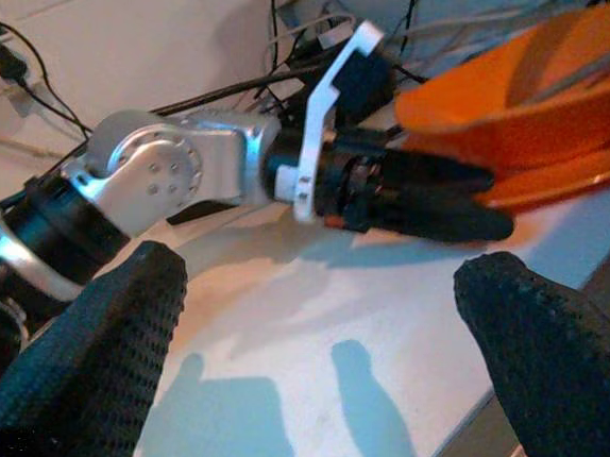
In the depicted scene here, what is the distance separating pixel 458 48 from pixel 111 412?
0.59 m

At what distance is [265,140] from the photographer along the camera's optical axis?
0.25 meters

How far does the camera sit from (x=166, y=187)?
0.786 feet

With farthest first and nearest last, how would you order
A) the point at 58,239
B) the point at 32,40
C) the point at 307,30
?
the point at 307,30 → the point at 32,40 → the point at 58,239

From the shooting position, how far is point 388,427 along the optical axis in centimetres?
17.0

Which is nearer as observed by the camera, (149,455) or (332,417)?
(332,417)

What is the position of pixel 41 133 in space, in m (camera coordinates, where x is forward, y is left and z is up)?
(0.591, 0.370, 0.134)

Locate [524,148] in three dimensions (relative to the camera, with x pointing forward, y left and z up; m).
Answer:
(0.249, -0.127, 0.046)

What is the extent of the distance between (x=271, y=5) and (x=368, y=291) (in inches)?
25.49

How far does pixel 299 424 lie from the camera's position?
19.4 cm

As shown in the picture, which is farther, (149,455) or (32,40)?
(32,40)

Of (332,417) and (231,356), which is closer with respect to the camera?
(332,417)

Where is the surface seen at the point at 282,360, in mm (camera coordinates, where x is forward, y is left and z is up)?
(237, 13, -74)

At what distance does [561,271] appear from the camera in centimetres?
19.7

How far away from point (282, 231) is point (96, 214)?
0.638ft

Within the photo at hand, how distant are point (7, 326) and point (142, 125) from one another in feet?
0.40

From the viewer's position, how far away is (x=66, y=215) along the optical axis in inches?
8.61

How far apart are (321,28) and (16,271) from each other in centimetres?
60.5

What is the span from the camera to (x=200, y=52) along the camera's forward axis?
694mm

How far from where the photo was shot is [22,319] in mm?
219

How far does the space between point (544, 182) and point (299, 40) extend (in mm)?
552

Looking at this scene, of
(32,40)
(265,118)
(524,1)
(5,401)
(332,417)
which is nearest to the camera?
(5,401)

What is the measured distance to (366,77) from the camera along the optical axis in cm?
22.2
